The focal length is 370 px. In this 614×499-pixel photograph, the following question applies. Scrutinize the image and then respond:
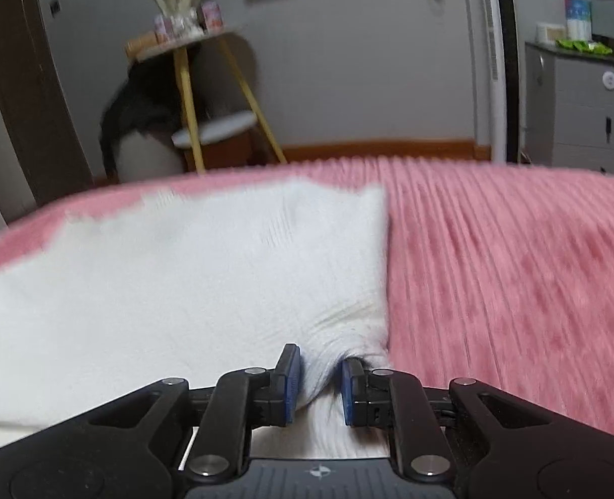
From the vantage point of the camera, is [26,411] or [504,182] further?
[504,182]

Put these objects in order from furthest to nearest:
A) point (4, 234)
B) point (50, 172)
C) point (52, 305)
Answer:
point (50, 172)
point (4, 234)
point (52, 305)

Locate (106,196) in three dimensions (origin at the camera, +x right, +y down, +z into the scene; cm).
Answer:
(-24.5, -6.7, 41.0)

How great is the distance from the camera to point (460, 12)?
1.22 m

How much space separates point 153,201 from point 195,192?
0.138 feet

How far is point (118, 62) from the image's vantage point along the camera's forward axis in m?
1.75

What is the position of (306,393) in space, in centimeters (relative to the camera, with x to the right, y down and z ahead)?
(0.0, 5.1, 12.8)

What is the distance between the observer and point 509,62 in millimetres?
1034

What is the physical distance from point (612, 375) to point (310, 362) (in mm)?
131

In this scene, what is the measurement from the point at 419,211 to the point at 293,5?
1.57 m

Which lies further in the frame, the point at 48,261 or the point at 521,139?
the point at 521,139

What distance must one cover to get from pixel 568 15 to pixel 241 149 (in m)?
1.55

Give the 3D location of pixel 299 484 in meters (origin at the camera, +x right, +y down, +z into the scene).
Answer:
(-0.001, 0.037, 0.051)

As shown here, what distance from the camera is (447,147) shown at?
1.56 meters

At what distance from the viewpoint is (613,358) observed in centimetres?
12.0

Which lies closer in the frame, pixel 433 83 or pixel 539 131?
pixel 539 131

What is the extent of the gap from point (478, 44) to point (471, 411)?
5.246 ft

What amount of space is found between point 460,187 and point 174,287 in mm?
212

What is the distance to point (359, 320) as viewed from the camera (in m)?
0.16

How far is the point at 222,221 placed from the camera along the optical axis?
282 mm

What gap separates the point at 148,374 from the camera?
16.9cm

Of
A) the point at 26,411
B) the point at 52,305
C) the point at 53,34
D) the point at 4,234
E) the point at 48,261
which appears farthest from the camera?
the point at 53,34

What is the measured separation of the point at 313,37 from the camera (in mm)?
1469
